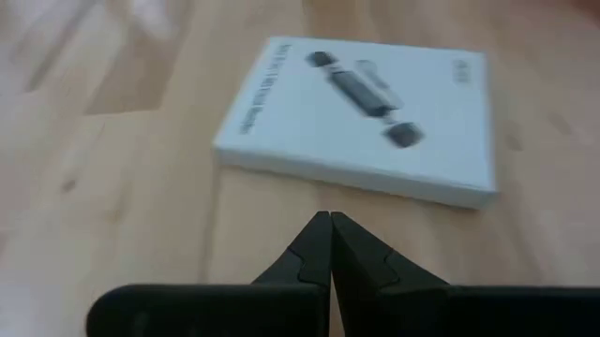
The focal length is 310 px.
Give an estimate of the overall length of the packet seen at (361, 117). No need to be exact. 5 inches
